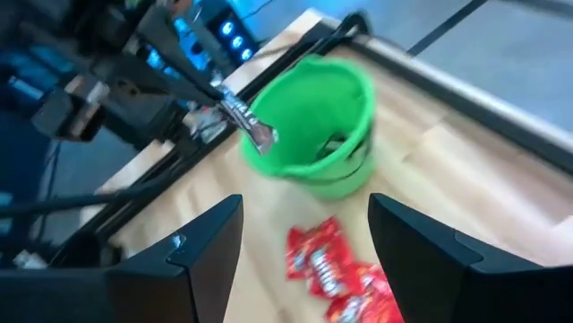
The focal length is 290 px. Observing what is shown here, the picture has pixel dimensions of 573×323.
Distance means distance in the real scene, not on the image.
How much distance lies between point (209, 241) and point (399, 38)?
1.935 metres

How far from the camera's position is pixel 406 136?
1.344ft

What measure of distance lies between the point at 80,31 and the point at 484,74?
1.595 metres

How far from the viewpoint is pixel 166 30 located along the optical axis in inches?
8.85

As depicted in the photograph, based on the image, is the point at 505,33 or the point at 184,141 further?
the point at 505,33

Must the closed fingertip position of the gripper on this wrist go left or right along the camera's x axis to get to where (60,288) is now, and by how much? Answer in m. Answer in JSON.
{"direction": "left", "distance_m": 0.037}

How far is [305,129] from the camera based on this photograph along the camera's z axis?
1.450 feet

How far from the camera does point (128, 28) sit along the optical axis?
0.218 metres

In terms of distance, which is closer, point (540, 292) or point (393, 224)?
point (540, 292)

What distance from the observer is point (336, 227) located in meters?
0.372

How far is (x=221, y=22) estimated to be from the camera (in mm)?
1959

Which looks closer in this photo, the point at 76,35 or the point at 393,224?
the point at 393,224

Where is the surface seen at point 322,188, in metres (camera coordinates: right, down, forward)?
(0.046, 0.037, 0.361)

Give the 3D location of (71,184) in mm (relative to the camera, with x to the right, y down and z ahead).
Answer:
(-1956, 230, 2618)

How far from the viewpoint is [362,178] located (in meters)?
0.383

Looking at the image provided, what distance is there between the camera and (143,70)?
0.222 meters

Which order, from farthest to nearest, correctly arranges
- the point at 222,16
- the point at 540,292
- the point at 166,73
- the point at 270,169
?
the point at 222,16, the point at 270,169, the point at 166,73, the point at 540,292

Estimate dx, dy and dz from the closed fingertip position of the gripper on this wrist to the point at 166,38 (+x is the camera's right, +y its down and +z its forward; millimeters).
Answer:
(-103, -113, 116)

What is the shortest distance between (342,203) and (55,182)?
3.357 metres

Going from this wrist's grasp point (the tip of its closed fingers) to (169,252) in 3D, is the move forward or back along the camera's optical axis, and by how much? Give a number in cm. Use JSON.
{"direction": "back", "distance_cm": 4.6}

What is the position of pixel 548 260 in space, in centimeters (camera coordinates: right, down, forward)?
(24.9, 9.6, 27.1)

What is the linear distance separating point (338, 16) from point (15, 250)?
7.170 ft

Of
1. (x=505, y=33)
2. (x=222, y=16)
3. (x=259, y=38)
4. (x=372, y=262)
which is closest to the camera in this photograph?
(x=372, y=262)

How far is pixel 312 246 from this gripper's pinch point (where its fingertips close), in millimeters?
280

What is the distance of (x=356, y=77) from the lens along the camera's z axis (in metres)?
0.332

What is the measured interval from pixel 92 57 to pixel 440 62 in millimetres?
1647

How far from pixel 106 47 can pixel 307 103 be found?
10.28 inches
